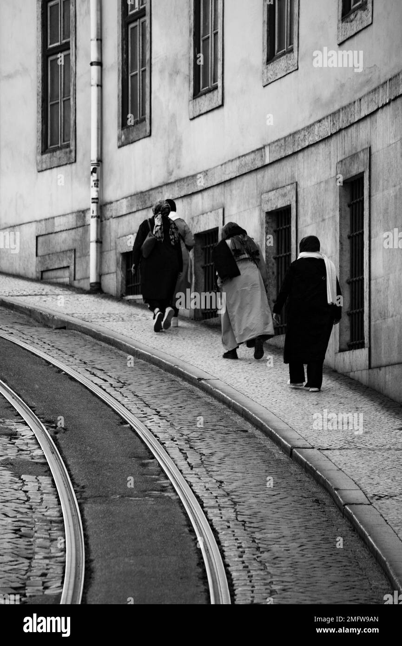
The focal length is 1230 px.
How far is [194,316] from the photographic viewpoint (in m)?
19.3

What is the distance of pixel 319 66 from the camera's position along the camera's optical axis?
52.2 ft

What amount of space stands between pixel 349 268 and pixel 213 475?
236 inches

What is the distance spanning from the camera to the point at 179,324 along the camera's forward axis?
60.6 ft

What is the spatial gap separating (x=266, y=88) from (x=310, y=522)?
10043 millimetres

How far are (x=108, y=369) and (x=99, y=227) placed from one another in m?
8.18

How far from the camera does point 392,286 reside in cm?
1352

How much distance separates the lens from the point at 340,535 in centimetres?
838

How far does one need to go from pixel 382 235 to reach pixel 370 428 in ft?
9.78

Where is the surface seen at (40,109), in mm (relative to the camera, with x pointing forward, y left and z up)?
(23969, 3130, 4169)

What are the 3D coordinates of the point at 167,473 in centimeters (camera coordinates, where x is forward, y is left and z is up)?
(965, 27, -119)

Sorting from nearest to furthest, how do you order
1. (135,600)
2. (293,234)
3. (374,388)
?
1. (135,600)
2. (374,388)
3. (293,234)

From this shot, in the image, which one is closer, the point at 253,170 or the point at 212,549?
the point at 212,549

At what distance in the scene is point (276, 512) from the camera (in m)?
8.73

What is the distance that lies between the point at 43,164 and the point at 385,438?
1418 centimetres

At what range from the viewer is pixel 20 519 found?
8.36 metres

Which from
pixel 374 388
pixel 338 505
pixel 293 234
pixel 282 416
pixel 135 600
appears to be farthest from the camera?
pixel 293 234

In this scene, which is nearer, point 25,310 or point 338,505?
point 338,505

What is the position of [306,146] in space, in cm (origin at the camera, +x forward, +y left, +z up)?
(1609, -138, 232)

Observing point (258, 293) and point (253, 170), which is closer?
point (258, 293)

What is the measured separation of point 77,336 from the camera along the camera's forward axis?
55.0 feet

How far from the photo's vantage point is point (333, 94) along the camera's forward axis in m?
15.5

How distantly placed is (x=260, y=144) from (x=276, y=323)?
2.58 meters
